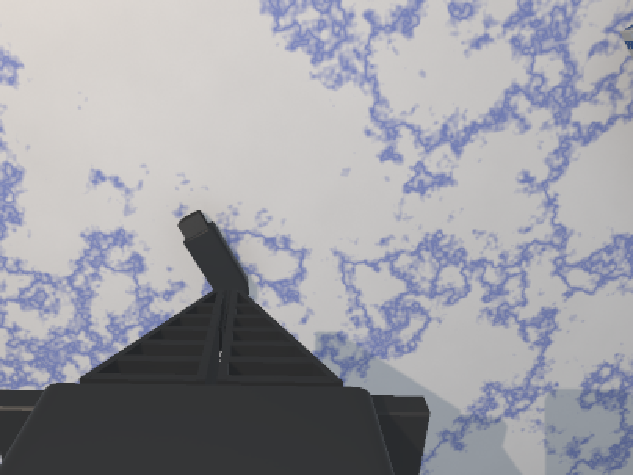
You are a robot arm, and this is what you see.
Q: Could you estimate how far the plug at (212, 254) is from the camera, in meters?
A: 0.230 meters
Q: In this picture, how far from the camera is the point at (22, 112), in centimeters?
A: 20.8 centimeters
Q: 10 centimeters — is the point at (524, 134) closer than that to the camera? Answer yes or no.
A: No
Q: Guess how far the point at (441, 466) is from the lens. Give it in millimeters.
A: 305 millimeters
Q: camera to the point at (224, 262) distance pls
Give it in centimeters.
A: 23.2 centimeters
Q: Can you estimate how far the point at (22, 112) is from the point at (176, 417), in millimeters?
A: 183 millimeters
